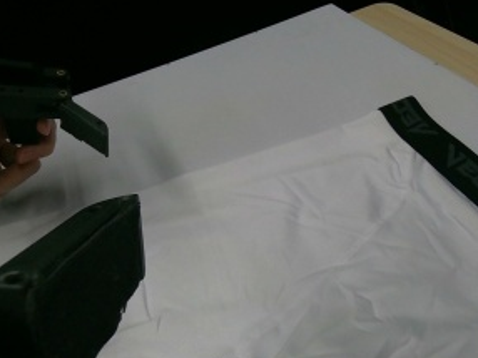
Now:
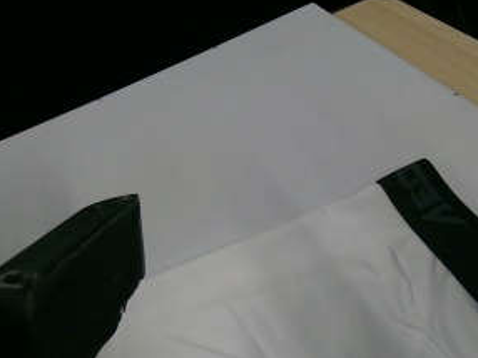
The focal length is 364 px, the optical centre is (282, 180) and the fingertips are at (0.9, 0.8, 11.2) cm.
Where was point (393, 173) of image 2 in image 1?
[389, 104]
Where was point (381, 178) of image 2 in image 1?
[382, 107]
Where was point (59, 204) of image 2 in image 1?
[146, 128]
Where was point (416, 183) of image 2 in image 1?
[405, 110]
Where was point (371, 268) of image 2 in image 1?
[373, 157]
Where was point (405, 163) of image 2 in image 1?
[398, 98]
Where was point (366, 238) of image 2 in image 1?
[369, 141]
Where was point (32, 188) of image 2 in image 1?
[124, 118]
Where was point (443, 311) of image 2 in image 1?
[420, 179]
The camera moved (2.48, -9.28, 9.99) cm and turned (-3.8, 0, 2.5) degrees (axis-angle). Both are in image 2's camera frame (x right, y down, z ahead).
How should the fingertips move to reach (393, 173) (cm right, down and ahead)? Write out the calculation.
In image 1: (389, 104)
Lens distortion: small
With the camera's turn undone = (389, 104) rotated by (3.8, 0, -2.5) degrees = (387, 74)
Parallax in y = 74 - 173 = -99 px
Pixels from centre = 74 - 180 = -106 px
Depth = (focal length × move down - pixels from centre × move ahead) / parallax = (364 × (-9.28) - (-106) × 9.99) / (-99) = (-3377.92 - (-1058.94)) / (-99) = -2318.98 / (-99) = 23.4 cm
Right of the camera = (x - centre x) × depth / focal length = (393 - 282) × 23.4 / 364 = 7.1 cm
Down from the camera = (y - centre y) × depth / focal length = (173 - 180) × 23.4 / 364 = -0.4 cm
From the fingertips = (right, down, depth) - fingertips = (7.1, -0.4, 23.4) - (0.9, 0.8, 11.2) = (6.2, -1.2, 12.2) cm
Would closing now pinch that exact spot? no
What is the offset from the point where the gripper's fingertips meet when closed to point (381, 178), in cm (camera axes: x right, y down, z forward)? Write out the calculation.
In image 1: (382, 107)
Lens distortion: small
With the camera's turn undone = (382, 107) rotated by (3.8, 0, -2.5) degrees = (380, 77)
Parallax in y = 77 - 178 = -101 px
Pixels from centre = 77 - 180 = -103 px
Depth = (focal length × move down - pixels from centre × move ahead) / parallax = (364 × (-9.28) - (-103) × 9.99) / (-101) = (-3377.92 - (-1028.97)) / (-101) = -2348.95 / (-101) = 23.3 cm
Right of the camera = (x - centre x) × depth / focal length = (381 - 282) × 23.3 / 364 = 6.3 cm
Down from the camera = (y - centre y) × depth / focal length = (178 - 180) × 23.3 / 364 = -0.1 cm
From the fingertips = (right, down, depth) - fingertips = (6.3, -0.1, 23.3) - (0.9, 0.8, 11.2) = (5.4, -0.9, 12.1) cm
Would closing now pinch that exact spot? no
